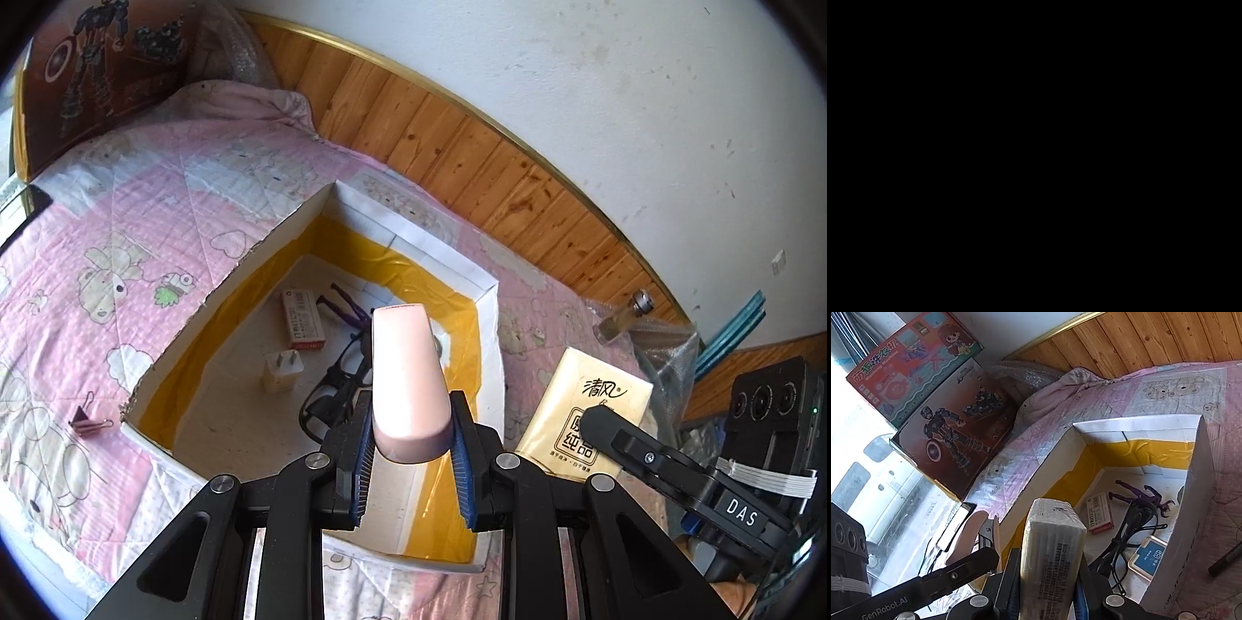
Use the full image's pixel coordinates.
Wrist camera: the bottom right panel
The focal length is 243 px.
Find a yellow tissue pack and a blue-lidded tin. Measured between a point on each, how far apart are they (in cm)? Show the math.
Yellow tissue pack: at (1050, 572), depth ≈ 9.4 cm
Blue-lidded tin: at (1150, 554), depth ≈ 24.7 cm
Offset in the image plane ≈ 12.1 cm
Depth offset = 24.7 - 9.4 = 15.3 cm
Total distance = √(offset in the image plane² + depth offset²) = √(12.1² + 15.3²) = 19.5 cm
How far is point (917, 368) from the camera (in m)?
0.680
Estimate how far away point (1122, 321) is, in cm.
50.3
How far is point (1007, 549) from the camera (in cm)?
34.5
